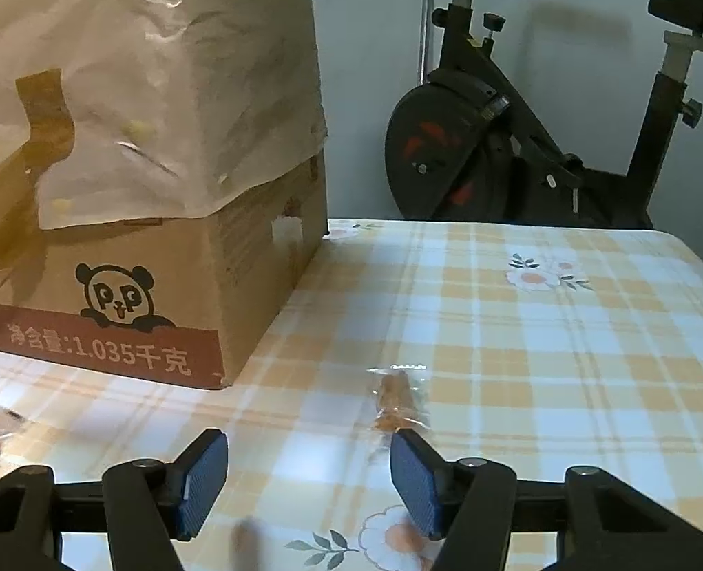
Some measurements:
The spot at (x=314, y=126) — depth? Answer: 319 mm from the camera.
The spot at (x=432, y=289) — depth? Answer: 325 mm from the camera.
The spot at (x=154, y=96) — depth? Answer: 173 mm from the camera.
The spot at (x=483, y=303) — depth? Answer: 307 mm from the camera.
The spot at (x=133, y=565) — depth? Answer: 56 mm from the camera.
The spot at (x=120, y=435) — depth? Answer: 207 mm from the camera.
